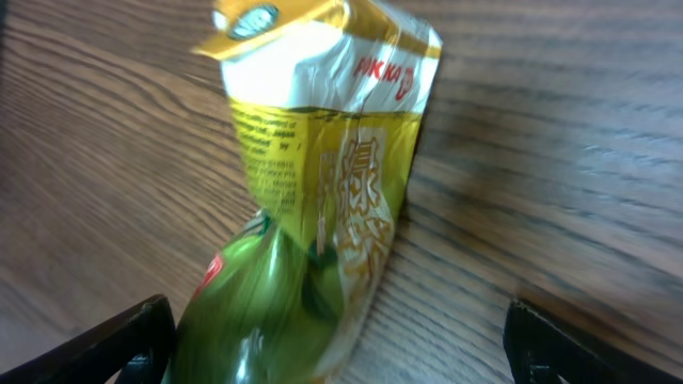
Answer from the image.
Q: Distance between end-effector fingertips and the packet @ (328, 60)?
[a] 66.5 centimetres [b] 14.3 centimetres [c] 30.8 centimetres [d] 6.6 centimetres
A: d
